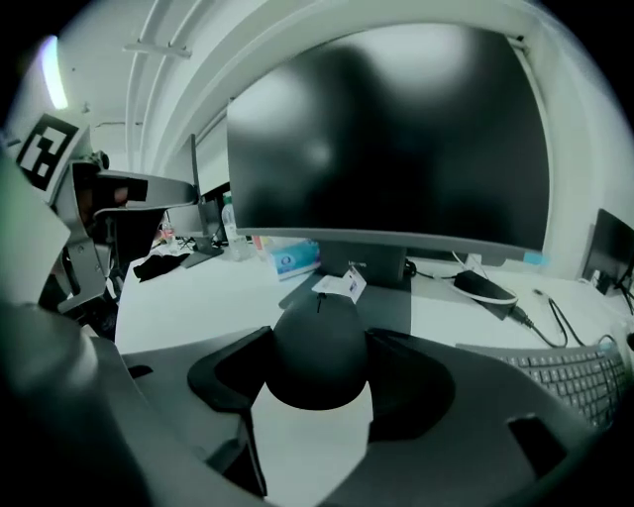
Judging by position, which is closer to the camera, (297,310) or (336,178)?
(297,310)

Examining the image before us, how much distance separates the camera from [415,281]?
0.279 metres

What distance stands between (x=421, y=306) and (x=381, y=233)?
153mm

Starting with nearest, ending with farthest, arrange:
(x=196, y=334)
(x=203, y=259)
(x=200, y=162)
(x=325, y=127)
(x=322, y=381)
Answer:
(x=322, y=381), (x=325, y=127), (x=196, y=334), (x=203, y=259), (x=200, y=162)

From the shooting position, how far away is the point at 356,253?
27.3cm

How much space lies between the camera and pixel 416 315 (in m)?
0.199

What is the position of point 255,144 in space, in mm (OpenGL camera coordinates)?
(-115, 200, -224)

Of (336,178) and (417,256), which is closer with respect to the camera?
(336,178)

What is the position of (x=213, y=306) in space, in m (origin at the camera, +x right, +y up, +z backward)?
(-0.216, -0.108, -0.263)

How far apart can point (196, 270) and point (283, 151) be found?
49.6 centimetres

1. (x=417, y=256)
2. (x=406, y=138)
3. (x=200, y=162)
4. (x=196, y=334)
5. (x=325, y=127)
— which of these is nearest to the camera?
(x=406, y=138)

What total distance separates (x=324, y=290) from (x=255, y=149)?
0.952 ft

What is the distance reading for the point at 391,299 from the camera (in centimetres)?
22.9

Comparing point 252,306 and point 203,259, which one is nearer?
point 252,306

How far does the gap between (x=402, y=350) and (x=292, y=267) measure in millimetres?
297

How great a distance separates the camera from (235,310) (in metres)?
0.251

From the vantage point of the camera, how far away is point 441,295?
22.6 centimetres

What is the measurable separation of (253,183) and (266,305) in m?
0.230

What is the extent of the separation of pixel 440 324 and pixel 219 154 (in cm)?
157.7

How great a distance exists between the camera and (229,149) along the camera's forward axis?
0.262 m

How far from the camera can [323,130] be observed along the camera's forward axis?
163 mm

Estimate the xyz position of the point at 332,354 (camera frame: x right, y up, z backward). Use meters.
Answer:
(0.008, -0.060, -0.080)

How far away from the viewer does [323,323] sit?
9.4 centimetres
